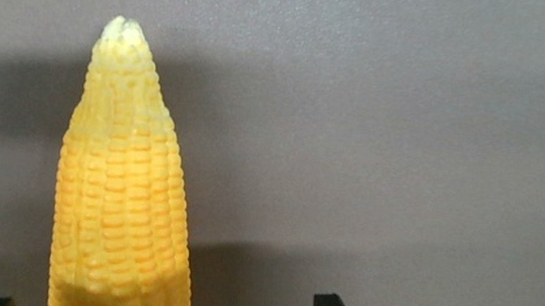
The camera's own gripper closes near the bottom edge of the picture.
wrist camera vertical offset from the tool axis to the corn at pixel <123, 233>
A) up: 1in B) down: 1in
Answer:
A)
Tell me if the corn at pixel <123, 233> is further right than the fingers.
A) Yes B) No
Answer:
B)
